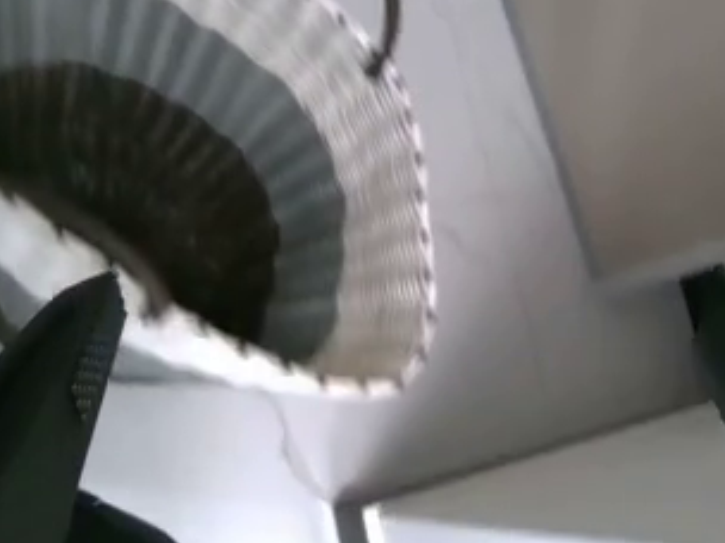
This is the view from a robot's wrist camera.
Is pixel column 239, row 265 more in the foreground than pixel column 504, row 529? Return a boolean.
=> false
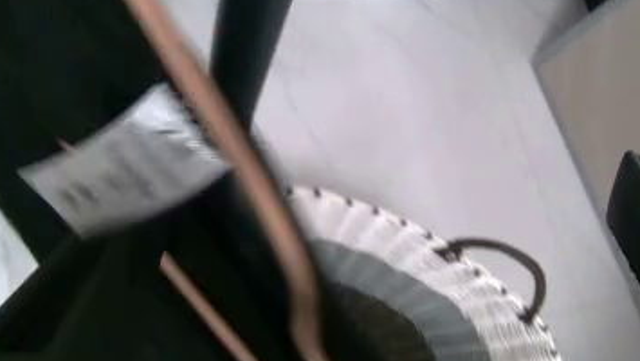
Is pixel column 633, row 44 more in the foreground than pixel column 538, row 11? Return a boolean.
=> true
